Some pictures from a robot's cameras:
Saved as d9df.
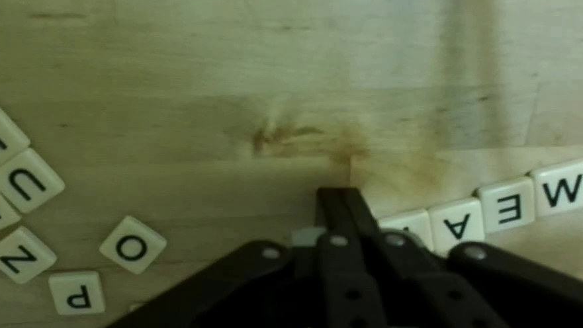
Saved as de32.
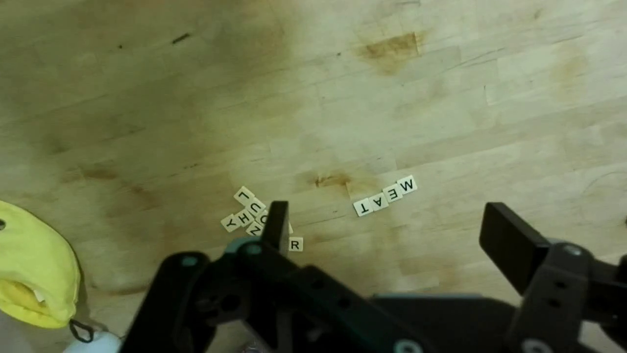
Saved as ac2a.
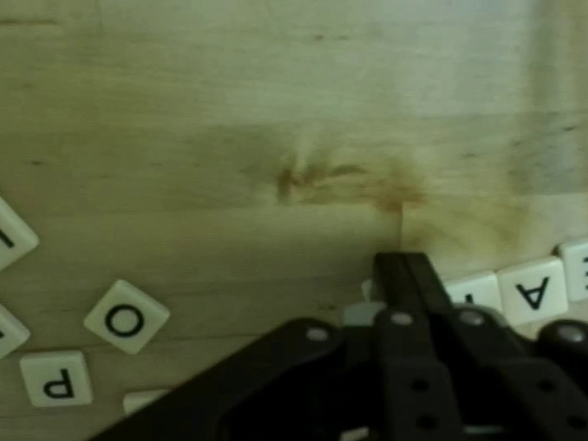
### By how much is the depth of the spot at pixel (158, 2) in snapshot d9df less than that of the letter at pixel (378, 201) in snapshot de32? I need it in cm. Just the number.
27.4

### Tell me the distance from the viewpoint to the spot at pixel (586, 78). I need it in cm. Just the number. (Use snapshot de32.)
36.3

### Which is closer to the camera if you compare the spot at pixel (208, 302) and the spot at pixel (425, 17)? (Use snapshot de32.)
spot at pixel (208, 302)

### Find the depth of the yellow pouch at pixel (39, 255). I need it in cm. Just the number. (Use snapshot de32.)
44.2

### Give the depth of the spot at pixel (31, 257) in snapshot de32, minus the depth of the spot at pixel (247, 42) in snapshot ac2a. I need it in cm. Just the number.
29.3

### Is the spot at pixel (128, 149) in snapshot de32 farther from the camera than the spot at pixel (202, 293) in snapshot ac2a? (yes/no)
Yes.

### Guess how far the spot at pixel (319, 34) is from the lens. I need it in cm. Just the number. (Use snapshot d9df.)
15.2

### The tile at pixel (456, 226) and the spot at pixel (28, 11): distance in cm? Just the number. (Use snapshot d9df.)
16.1

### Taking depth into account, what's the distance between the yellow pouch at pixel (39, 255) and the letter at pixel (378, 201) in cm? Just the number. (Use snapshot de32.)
41.8

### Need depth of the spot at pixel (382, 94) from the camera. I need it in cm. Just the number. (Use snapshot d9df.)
16.3

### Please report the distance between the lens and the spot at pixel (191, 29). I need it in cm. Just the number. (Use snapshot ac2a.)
14.5

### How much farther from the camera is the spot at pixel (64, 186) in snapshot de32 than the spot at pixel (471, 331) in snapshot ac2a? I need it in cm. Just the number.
32.1

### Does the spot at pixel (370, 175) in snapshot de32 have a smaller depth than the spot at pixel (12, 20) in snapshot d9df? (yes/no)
No.

